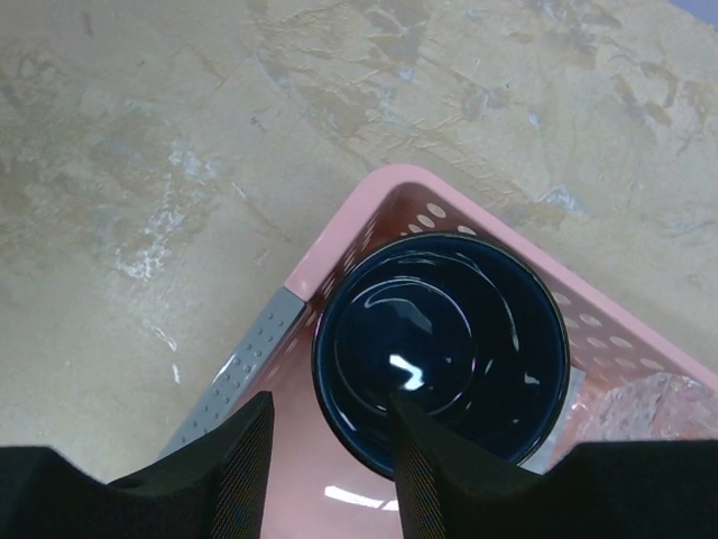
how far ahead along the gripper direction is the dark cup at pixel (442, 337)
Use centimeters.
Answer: roughly 7.3 centimeters
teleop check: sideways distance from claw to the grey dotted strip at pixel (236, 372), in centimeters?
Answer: left 3.3 centimeters
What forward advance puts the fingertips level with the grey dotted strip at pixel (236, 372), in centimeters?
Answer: roughly 1.8 centimeters
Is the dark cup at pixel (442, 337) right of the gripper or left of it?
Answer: right
